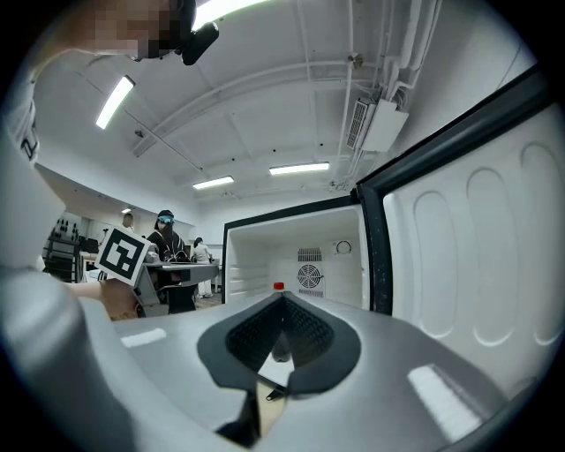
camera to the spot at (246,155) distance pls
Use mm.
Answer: Roughly 3014 millimeters
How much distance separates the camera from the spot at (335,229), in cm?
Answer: Roughly 33.4 centimeters
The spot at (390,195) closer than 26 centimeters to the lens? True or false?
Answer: True
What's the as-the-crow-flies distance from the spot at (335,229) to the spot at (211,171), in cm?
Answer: Roughly 413.5 centimeters
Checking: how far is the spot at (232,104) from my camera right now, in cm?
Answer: Roughly 167.4 centimeters
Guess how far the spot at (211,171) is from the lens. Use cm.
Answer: Roughly 346.5 centimeters
